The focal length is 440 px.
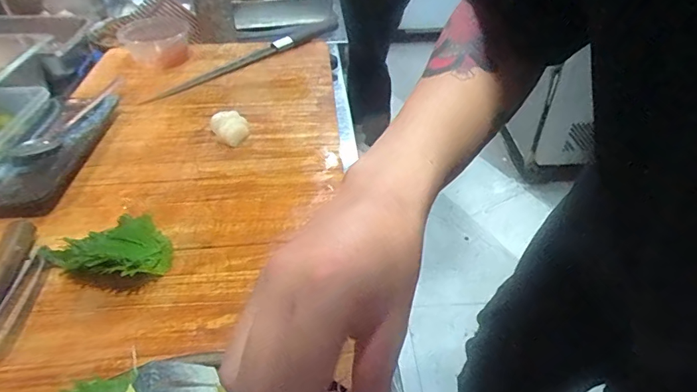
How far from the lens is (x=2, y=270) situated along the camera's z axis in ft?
1.186

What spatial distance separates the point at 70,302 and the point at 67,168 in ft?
0.635

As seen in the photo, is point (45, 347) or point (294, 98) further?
point (294, 98)

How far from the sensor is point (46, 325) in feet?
1.123

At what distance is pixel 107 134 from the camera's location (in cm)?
53.6

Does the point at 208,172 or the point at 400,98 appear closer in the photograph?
the point at 208,172

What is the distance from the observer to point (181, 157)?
0.511 metres

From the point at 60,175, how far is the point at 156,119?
14.1cm

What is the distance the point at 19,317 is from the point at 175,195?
6.61 inches

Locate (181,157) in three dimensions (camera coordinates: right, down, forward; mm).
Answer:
(-195, -45, 510)

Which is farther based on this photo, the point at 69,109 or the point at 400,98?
the point at 400,98

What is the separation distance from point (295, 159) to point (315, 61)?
0.265 metres

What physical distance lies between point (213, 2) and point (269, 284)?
2.150 feet

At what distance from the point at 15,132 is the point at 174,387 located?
45.8cm

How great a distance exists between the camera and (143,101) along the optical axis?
609 millimetres

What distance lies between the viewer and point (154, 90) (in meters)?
0.631

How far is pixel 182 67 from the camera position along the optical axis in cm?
69.2

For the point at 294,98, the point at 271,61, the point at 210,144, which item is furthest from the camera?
the point at 271,61

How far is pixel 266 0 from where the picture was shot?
2.744 feet

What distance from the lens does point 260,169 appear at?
0.493 m

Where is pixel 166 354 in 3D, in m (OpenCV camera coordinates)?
(-0.136, 0.118, 0.326)

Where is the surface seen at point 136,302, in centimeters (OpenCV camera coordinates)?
(-17.3, 8.7, 35.7)

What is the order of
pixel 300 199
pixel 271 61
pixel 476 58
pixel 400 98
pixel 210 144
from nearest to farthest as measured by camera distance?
pixel 476 58
pixel 300 199
pixel 210 144
pixel 271 61
pixel 400 98
